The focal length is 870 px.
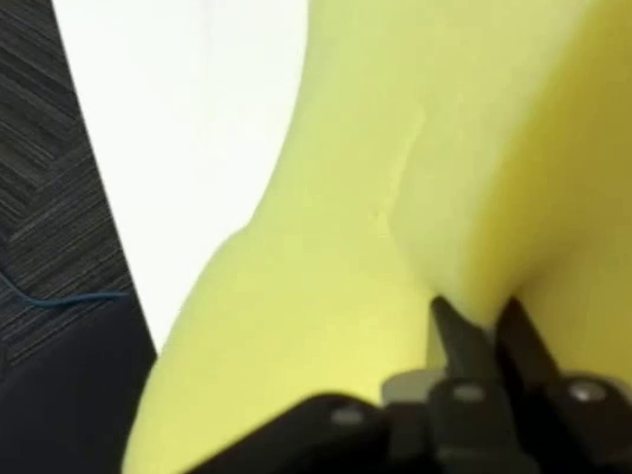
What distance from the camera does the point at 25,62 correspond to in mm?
1338

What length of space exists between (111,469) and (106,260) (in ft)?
1.95

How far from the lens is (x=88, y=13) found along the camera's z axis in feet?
1.26

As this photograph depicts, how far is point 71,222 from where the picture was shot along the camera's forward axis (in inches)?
50.09

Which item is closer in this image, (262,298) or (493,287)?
(493,287)

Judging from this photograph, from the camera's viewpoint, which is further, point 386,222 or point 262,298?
point 262,298

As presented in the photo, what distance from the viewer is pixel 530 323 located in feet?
0.51

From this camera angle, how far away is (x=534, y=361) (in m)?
0.14

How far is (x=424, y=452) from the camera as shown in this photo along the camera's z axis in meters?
0.12

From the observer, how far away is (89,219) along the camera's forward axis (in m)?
1.26

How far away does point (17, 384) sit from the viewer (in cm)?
72.4

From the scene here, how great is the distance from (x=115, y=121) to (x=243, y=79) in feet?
0.20

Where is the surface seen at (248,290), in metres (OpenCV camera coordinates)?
(-0.016, 0.013, 0.210)

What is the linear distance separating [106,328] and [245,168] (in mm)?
397

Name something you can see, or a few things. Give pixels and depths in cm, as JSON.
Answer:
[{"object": "sponge", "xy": [357, 180], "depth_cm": 19.0}]

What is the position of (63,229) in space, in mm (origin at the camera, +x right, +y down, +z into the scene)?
(-370, -10, 1276)

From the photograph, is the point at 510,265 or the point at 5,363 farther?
the point at 5,363

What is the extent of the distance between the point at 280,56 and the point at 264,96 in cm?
1.7
